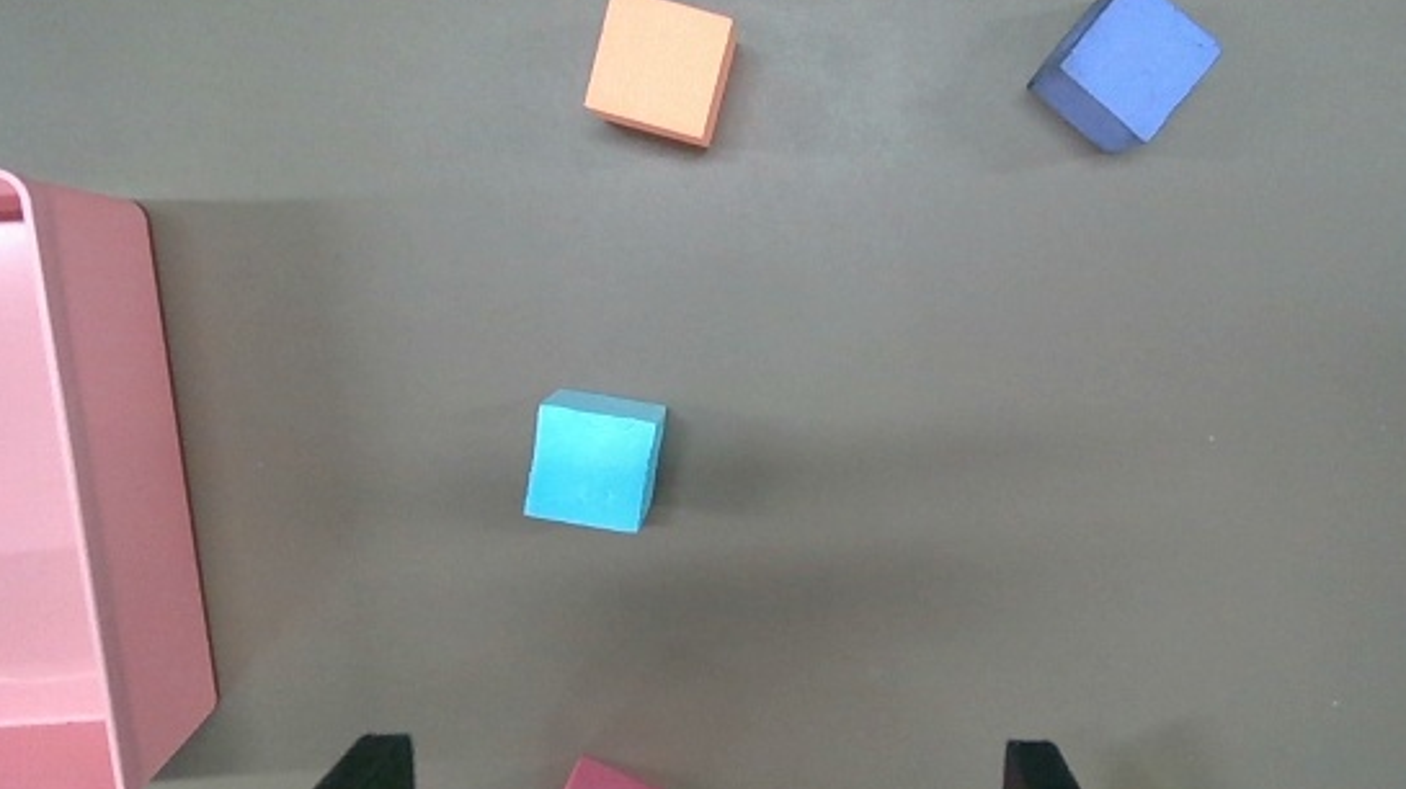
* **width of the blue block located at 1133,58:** 6.4 cm
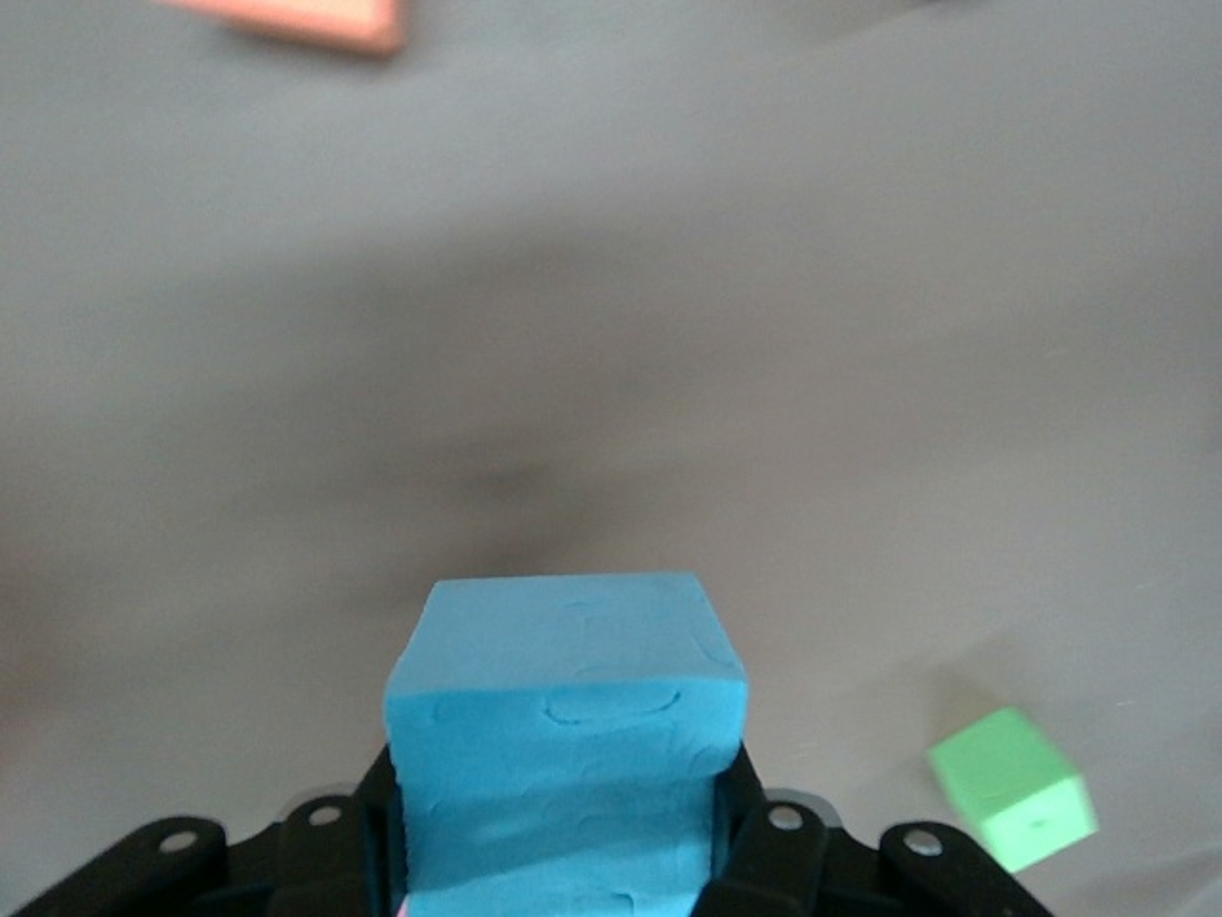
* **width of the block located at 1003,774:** 6.9 cm
